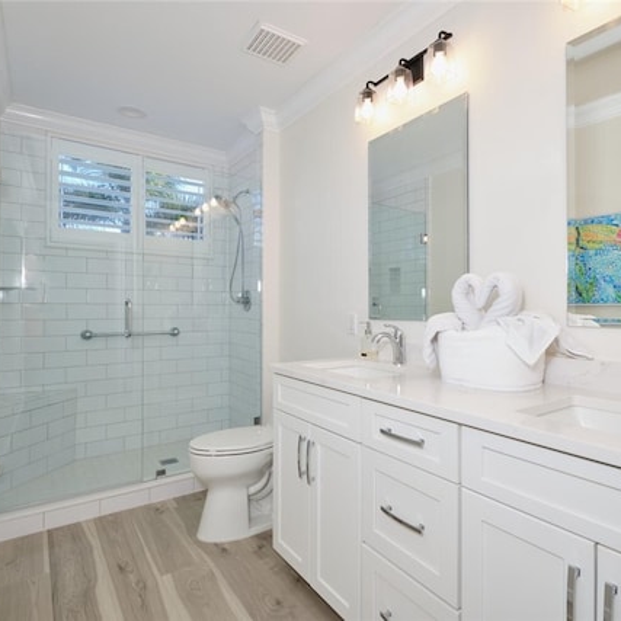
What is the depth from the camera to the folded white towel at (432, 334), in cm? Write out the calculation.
Edge pixels: (456, 314), (424, 361)
True size across the view ≈ 19.7 cm
Size in pixels = sqrt((456 - 424)^2 + (361 - 314)^2) = 57 px
Focal length ≈ 420 px
Distance from the camera = focal length * true size / size in pixels = 420 * 19.7 / 57 = 145.2 cm
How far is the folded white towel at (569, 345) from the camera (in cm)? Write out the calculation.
Edge pixels: (560, 331), (592, 360)
True size across the view ≈ 13.6 cm
Size in pixels = sqrt((592 - 560)^2 + (360 - 331)^2) = 43 px
Distance from the camera = focal length * true size / size in pixels = 420 * 13.6 / 43 = 132.8 cm
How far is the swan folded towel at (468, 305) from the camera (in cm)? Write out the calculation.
Edge pixels: (471, 272), (464, 329)
True size across the view ≈ 20.0 cm
Size in pixels = sqrt((471 - 464)^2 + (329 - 272)^2) = 57 px
Distance from the camera = focal length * true size / size in pixels = 420 * 20.0 / 57 = 147.4 cm
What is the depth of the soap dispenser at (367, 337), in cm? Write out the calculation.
Edge pixels: (368, 320), (368, 359)
True size across the view ≈ 18.6 cm
Size in pixels = 359 - 320 = 39 px
Distance from the camera = focal length * true size / size in pixels = 420 * 18.6 / 39 = 200.3 cm
